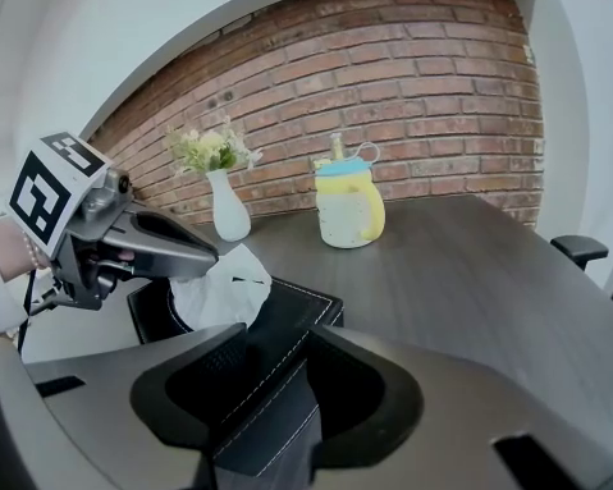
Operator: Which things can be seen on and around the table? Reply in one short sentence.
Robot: There is a white vase of flowers, a yellow and blue cup with a straw, a black tissue box with a white tissue, and gripper devices, one with a black-and-white marker.
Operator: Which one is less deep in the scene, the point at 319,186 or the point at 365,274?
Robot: The point at 365,274
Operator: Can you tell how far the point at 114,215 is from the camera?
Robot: About 117 millimetres
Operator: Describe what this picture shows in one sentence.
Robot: A gripper with a black-and-white marker is at a white tissue sticking out of a black box on a dark table, with a vase of flowers and a yellow cup in front of a brick wall.
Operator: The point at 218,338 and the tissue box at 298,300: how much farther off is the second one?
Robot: About 61 millimetres
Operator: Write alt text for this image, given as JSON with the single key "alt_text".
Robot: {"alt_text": "Wrist-camera view of a gripper at a white tissue in a black box, on a dark table with a flower vase and a yellow cup by a brick wall."}
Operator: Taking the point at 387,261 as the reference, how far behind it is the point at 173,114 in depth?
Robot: About 227 millimetres
